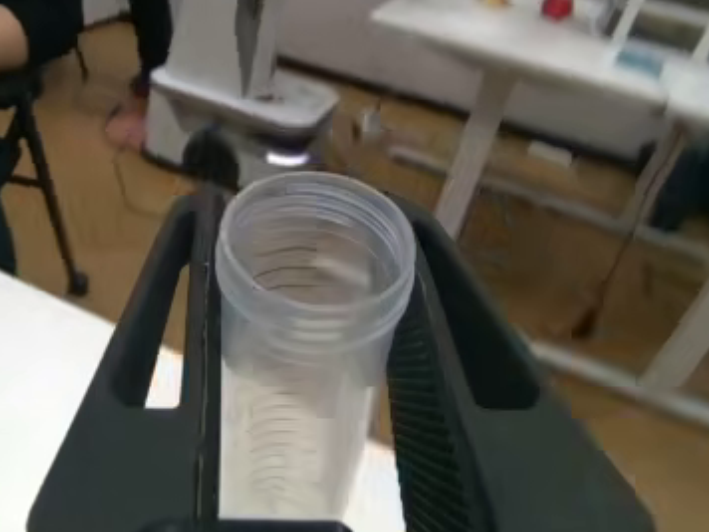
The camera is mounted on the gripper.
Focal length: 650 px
- What depth does the camera see the surface at (x=114, y=206) at?
- Somewhere near 1.83 meters.
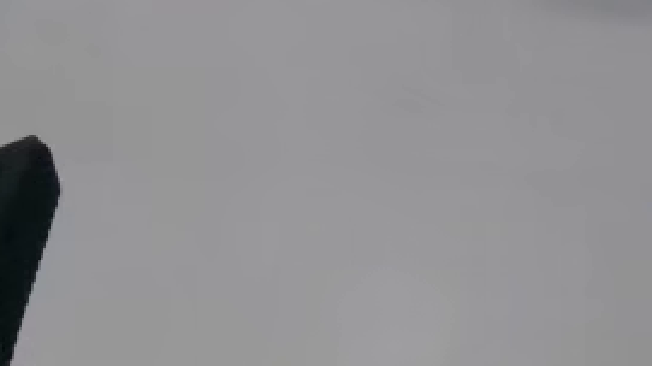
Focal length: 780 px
- What depth does the camera see the surface at (x=645, y=157) at?
- Somewhere near 0.36 meters.
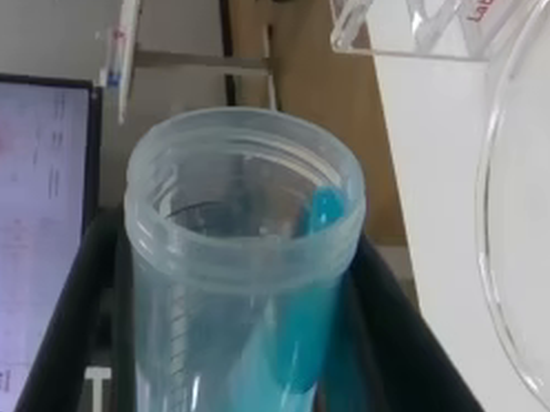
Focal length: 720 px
- What depth does the camera see the surface at (x=65, y=251) at?
- Somewhere near 2.97 meters.
